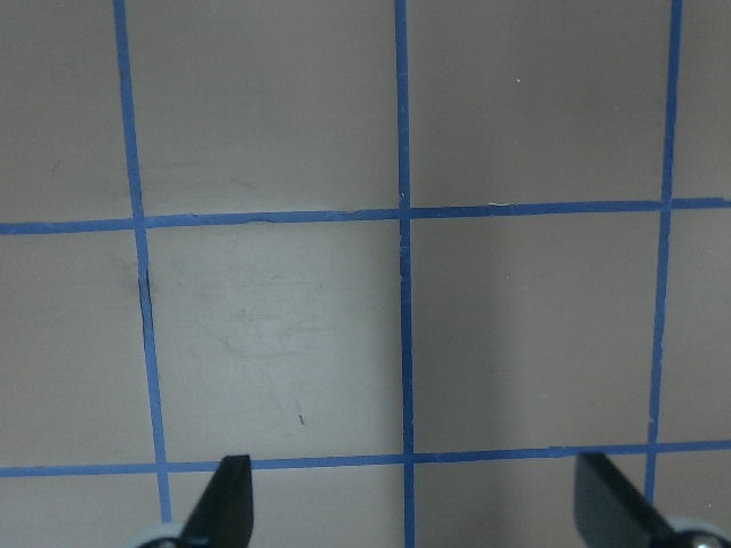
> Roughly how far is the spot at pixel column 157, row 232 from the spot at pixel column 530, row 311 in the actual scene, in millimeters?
Approximately 352 mm.
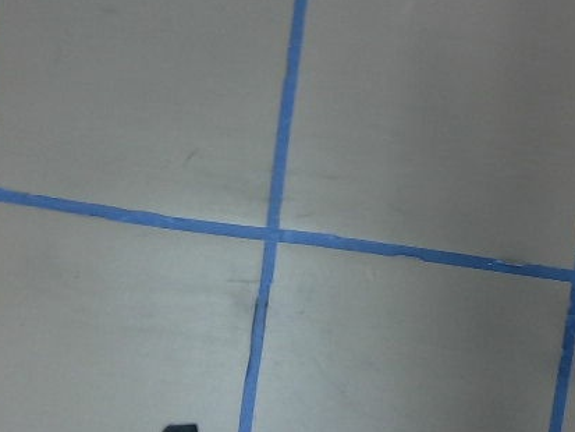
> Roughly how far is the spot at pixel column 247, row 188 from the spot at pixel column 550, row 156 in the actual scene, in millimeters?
Approximately 235 mm.
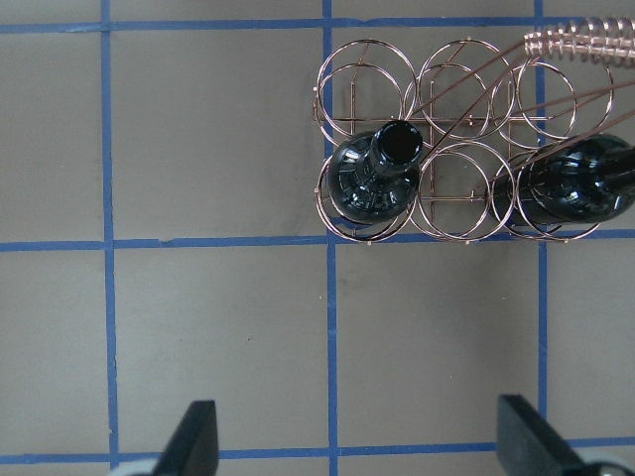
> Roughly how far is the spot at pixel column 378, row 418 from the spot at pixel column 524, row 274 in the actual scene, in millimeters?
Approximately 231 mm.
